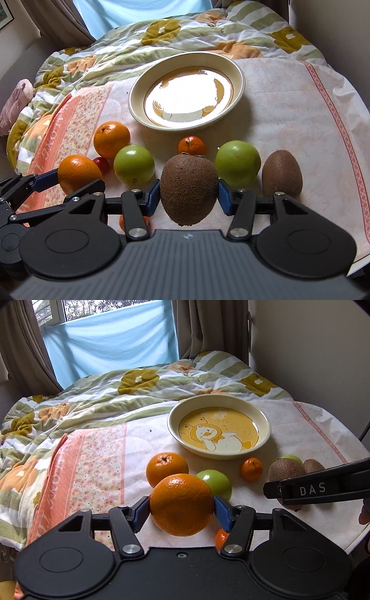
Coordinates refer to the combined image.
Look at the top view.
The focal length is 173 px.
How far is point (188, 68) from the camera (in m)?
0.339
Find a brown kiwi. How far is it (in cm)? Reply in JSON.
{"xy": [189, 189], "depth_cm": 11.4}
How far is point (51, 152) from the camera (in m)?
0.321
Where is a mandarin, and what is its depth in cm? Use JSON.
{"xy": [191, 145], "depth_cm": 21.5}
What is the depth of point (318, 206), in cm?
16.2
